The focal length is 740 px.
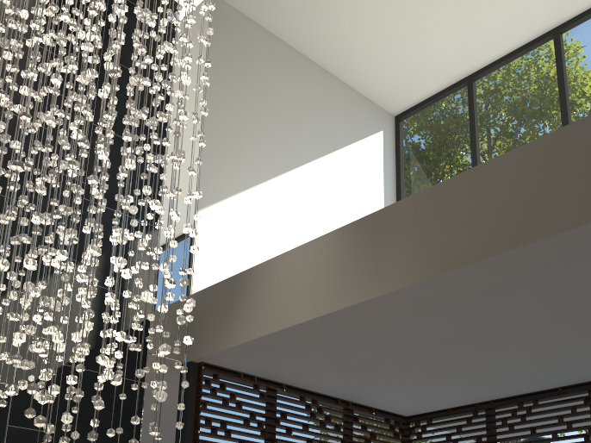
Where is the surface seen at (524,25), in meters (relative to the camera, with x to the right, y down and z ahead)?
(1.94, -1.63, 6.67)

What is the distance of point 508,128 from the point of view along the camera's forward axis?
263 inches

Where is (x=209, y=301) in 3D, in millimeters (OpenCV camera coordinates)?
(-580, 540, 5024)

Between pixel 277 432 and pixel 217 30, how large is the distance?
3.26 metres

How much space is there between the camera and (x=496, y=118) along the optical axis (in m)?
6.84

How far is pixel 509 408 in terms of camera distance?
18.5 feet

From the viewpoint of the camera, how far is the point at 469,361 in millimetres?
4818

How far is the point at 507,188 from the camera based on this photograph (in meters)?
3.49

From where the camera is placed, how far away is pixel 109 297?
323 cm

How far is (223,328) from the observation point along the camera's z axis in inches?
189

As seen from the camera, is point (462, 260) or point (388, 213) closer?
point (462, 260)

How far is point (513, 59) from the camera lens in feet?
22.8

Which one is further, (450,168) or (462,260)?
(450,168)

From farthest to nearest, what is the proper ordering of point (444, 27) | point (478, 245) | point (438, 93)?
point (438, 93) → point (444, 27) → point (478, 245)

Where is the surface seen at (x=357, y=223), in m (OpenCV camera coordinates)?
(0.34, 0.02, 4.18)

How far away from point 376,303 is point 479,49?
3.76 metres

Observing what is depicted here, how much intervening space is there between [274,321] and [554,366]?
196cm

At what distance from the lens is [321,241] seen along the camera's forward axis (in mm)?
4359

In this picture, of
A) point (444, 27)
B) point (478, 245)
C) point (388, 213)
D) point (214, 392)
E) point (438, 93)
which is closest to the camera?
point (478, 245)

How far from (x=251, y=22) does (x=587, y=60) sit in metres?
2.79

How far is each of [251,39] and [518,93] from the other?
2352 millimetres

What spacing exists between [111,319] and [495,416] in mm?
3895

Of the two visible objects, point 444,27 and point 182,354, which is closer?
point 182,354
